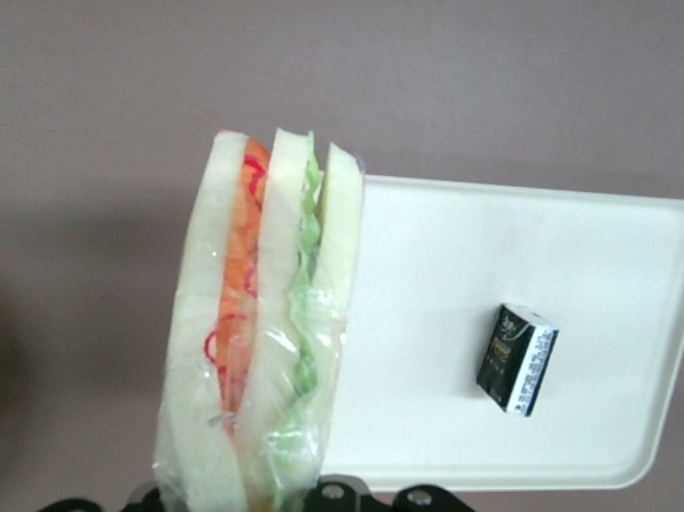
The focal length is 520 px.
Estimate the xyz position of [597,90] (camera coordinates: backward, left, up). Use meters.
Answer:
(-0.415, -0.197, 0.127)

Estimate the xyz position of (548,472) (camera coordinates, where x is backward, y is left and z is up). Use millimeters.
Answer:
(-477, -190, -200)

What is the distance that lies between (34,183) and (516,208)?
36.4cm

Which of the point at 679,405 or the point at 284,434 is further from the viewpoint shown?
the point at 679,405

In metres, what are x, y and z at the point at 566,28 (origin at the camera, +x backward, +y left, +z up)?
(-0.402, -0.167, 0.169)

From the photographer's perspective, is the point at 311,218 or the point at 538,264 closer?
the point at 311,218

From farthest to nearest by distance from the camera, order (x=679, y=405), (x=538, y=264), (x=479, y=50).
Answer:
(x=679, y=405), (x=538, y=264), (x=479, y=50)

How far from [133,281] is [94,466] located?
0.532ft

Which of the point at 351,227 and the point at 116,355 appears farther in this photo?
the point at 116,355

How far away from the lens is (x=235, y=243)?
0.122 m

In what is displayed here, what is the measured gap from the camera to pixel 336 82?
15.13 inches

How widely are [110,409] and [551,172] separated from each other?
39.9 cm

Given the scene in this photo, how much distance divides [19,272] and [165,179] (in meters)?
0.129

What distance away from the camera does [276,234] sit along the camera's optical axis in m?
0.124

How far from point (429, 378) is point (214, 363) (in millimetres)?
352

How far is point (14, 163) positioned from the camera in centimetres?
35.9

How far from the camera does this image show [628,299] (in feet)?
1.491

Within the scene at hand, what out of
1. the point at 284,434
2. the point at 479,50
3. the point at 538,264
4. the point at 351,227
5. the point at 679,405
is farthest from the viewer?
the point at 679,405

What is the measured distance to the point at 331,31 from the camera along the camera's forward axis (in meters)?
0.377

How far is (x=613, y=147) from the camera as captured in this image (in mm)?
427

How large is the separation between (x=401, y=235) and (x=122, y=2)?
0.256 meters

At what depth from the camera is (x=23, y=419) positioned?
0.394 metres

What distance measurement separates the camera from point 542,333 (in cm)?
39.0
